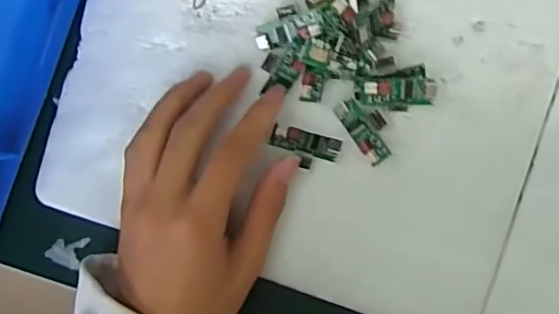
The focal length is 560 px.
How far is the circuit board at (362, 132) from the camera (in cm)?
31.2
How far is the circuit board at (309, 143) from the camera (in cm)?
31.4
